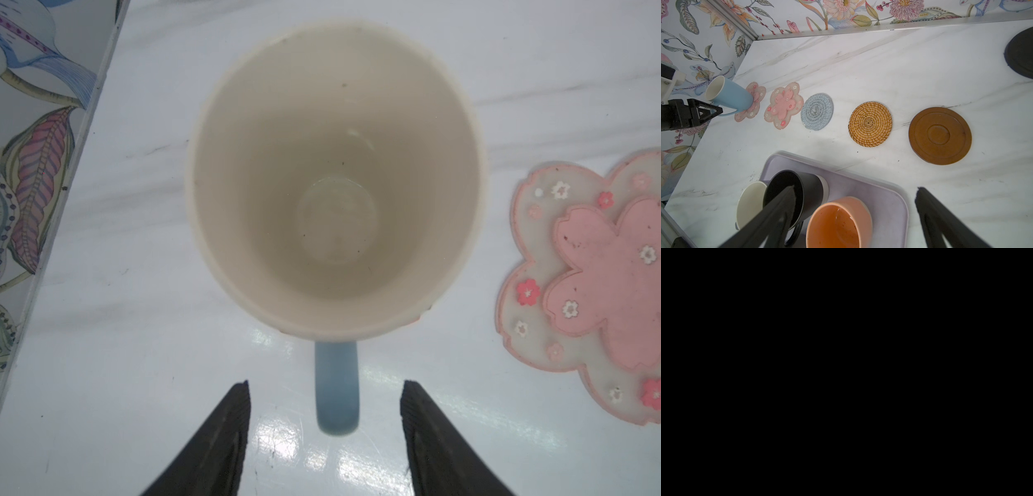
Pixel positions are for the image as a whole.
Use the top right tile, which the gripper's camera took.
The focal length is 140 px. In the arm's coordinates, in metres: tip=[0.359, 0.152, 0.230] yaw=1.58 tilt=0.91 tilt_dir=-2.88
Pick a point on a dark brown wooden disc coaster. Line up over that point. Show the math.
Dark brown wooden disc coaster: at (940, 136)
Spot straight below the gripper: (887, 188)
Gap right in the image ≈ 0.110 m
Gap up in the image ≈ 0.089 m
Image right, in the arm's axes = (cos(yaw), sin(yaw)) = (cos(1.58), sin(1.58)) = (-0.009, 1.000)
Image up, in the arm's axes = (-sin(yaw), cos(yaw)) = (-1.000, -0.009)
Move = gap right * image right + gap up * image up = 0.110 * (-0.009, 1.000) + 0.089 * (-1.000, -0.009) = (-0.090, 0.109) m
Goal = tip + move = (0.359, 0.152) + (-0.090, 0.109) = (0.269, 0.261) m
Length of the move = sqrt((-0.090)^2 + 0.109^2) = 0.141 m
Lined up before moving (within 0.02 m)? 0.141 >= 0.02, so no
